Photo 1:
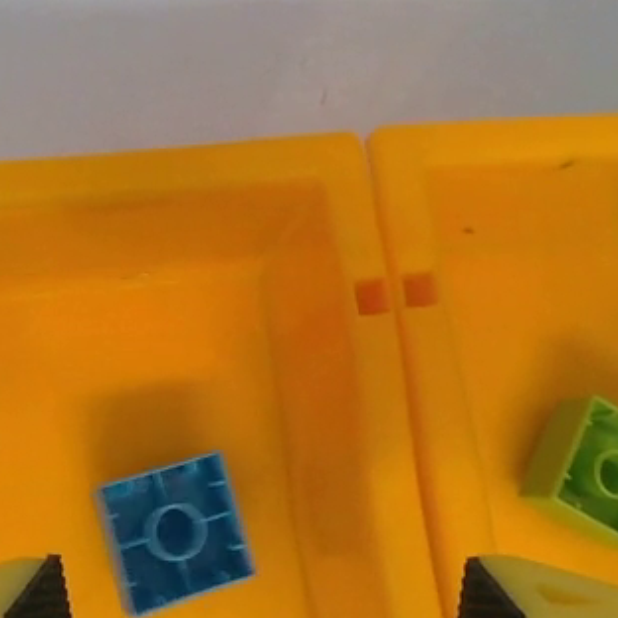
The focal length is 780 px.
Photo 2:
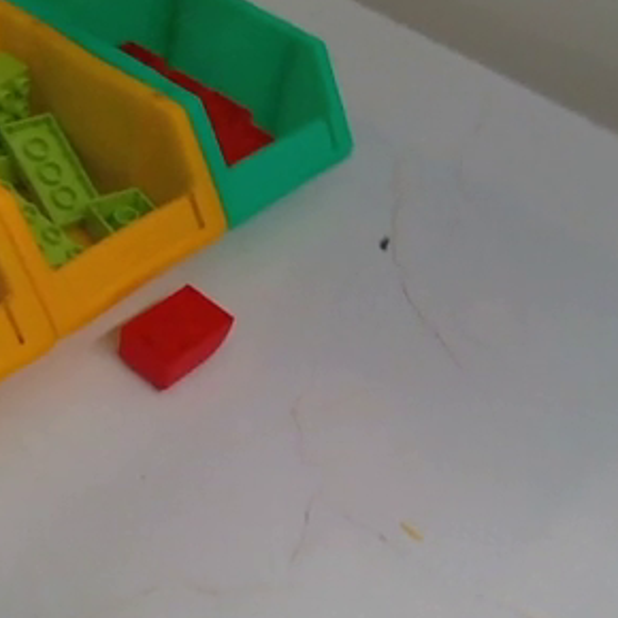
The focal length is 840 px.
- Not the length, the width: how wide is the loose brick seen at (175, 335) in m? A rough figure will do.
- 0.05 m.
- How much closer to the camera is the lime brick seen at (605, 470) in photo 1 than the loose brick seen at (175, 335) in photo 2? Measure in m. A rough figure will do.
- 0.18 m.
